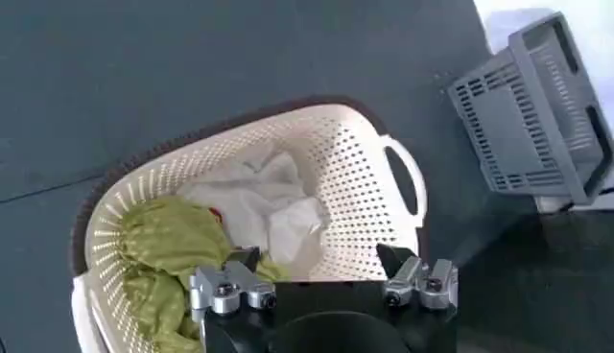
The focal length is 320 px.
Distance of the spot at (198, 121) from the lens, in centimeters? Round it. 47 centimeters
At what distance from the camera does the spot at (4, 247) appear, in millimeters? 356 millimeters
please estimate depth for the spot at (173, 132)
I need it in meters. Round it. 0.45 meters
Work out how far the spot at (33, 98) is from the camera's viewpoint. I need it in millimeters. 385 millimeters
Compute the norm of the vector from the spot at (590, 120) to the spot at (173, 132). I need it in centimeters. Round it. 80 centimeters
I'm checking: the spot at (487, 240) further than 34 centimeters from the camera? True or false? True
